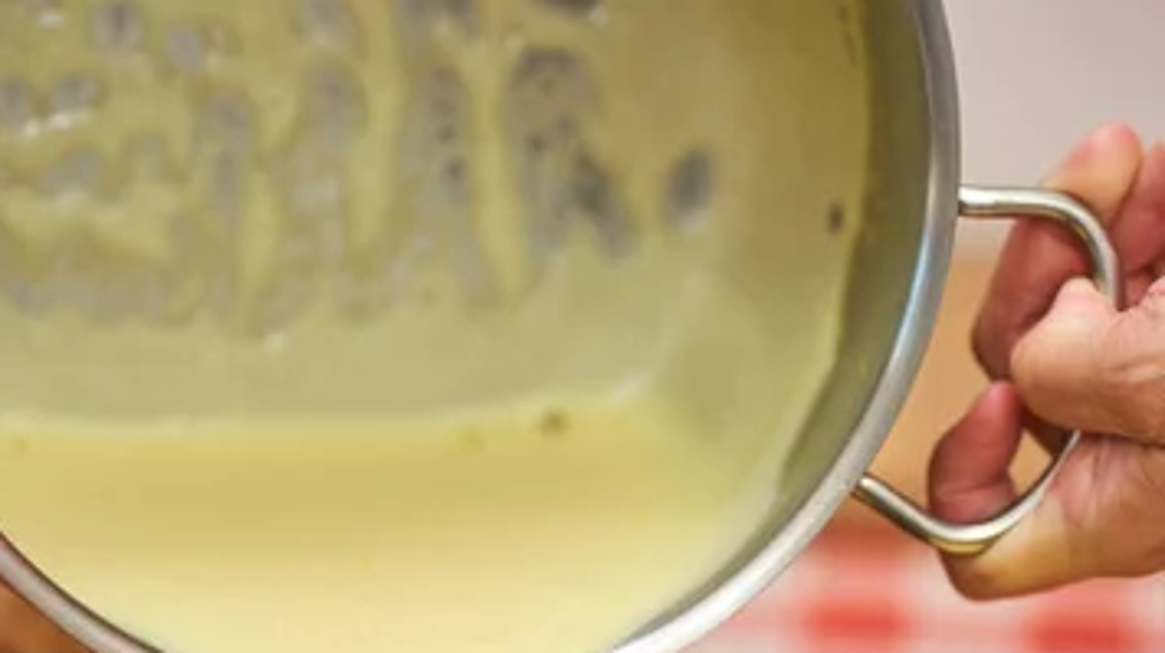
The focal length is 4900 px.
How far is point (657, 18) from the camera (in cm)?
100.1
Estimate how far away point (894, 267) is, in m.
0.991
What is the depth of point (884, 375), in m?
0.988
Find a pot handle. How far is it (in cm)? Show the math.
Location: (1045, 480)
Edges: (943, 549), (1064, 195)
Apparent size = √((1064 - 943)² + (549 - 195)²) = 374 px
Physical size ≈ 7.8 cm
Distance from the camera = focal length × physical size / apparent size = 4900 × 7.8 / 374 = 102.2 cm
